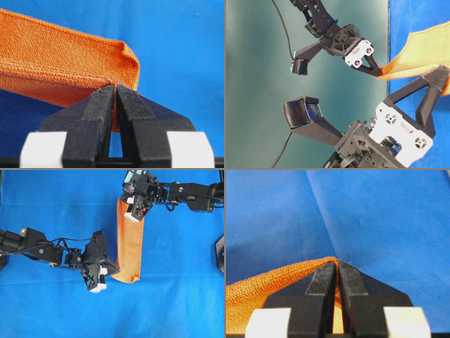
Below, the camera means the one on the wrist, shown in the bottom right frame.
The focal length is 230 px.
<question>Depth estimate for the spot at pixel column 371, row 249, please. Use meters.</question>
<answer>0.26 m</answer>
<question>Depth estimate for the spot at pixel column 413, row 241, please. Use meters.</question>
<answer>0.26 m</answer>
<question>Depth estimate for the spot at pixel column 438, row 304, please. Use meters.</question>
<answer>0.25 m</answer>
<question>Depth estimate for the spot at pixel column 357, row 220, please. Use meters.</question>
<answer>0.26 m</answer>
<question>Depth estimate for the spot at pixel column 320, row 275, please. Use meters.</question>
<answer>0.12 m</answer>
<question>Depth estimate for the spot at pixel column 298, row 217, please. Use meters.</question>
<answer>0.26 m</answer>
